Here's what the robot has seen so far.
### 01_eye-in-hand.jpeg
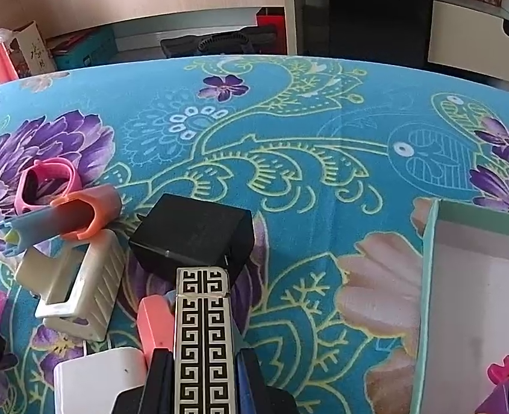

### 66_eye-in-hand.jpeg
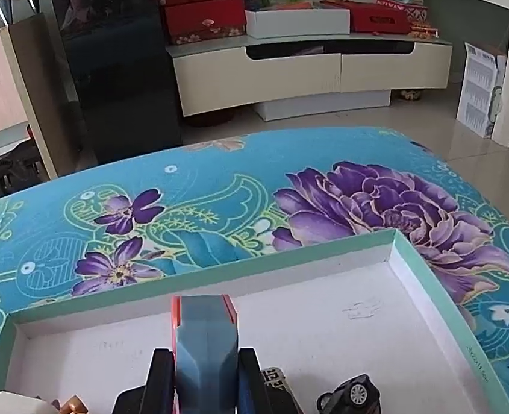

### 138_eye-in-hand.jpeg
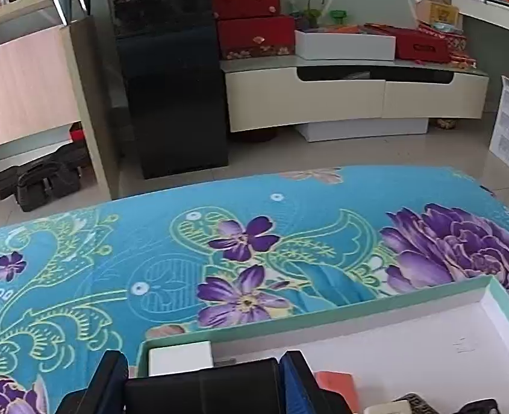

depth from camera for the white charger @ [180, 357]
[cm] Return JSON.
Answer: {"answer_cm": 22.1}
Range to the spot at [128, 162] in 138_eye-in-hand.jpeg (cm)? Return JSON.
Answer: {"answer_cm": 139.3}
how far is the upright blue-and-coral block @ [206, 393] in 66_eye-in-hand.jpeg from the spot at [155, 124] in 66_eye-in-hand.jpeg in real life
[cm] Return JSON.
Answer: {"answer_cm": 123.8}
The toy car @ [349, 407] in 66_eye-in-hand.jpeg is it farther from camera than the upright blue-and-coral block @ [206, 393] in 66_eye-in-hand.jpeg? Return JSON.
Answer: {"answer": true}
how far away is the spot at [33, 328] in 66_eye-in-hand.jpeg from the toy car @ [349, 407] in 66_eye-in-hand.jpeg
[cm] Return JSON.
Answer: {"answer_cm": 21.4}
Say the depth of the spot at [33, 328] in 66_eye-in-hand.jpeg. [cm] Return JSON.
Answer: {"answer_cm": 21.8}
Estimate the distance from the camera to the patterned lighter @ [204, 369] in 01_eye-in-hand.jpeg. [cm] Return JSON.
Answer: {"answer_cm": 10.2}
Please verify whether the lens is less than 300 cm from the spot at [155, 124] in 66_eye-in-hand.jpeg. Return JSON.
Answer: {"answer": true}
